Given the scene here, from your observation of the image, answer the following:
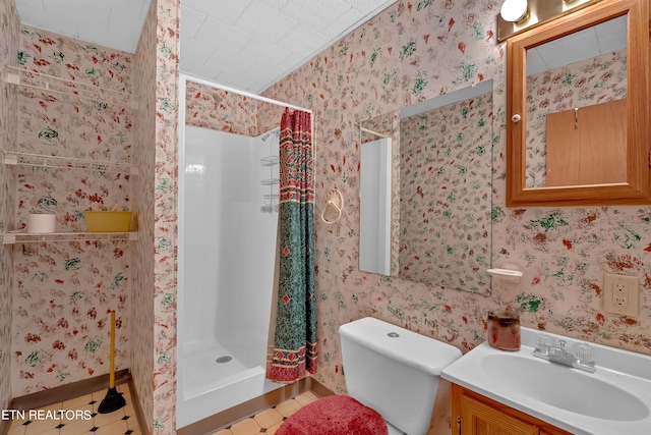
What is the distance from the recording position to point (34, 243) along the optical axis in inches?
77.1

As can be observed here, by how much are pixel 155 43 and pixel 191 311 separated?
1.99m

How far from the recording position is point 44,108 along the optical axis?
2.00m

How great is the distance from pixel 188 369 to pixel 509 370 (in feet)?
6.96

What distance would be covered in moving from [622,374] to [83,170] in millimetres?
2911

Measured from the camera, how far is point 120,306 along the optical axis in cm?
225

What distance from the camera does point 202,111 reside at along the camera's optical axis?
2.70 meters

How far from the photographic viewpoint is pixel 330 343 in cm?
197

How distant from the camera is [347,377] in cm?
145

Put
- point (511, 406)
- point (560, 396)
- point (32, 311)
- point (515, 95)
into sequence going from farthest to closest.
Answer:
point (32, 311) → point (515, 95) → point (560, 396) → point (511, 406)

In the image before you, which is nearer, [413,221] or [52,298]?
[413,221]

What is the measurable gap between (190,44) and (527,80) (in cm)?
195

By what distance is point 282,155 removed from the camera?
6.76 ft

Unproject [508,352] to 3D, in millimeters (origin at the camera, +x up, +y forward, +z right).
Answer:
(-470, 1072, 634)

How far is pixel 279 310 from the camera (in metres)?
1.97

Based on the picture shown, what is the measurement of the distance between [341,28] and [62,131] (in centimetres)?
195

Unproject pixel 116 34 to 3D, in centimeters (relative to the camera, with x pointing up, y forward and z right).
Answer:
(121, 203, -138)

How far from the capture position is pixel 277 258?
6.67 feet

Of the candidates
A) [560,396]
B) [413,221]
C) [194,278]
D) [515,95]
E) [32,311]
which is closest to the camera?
[560,396]

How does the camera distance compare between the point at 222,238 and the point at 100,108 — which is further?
the point at 222,238

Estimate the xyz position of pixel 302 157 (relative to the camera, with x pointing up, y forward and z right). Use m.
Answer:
(0.40, 2.04, -0.15)

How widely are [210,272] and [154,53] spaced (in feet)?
5.67

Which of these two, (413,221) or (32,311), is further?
(32,311)
